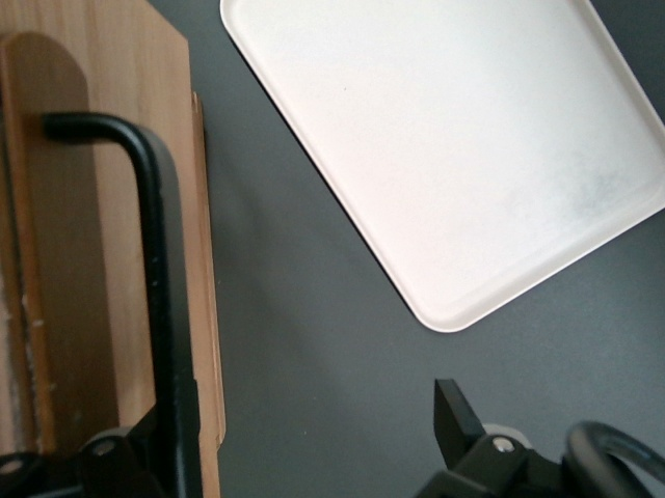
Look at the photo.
What depth would a depth sensor at the camera report for the spot at (367, 267)? I need it in millimetres.
=> 380 mm
The tray at (446, 144) nearer to the lens than the handle at (162, 260)? True or false?
=> False
Camera distance of the spot at (62, 209)? I need it in millimetres.
=> 118 mm
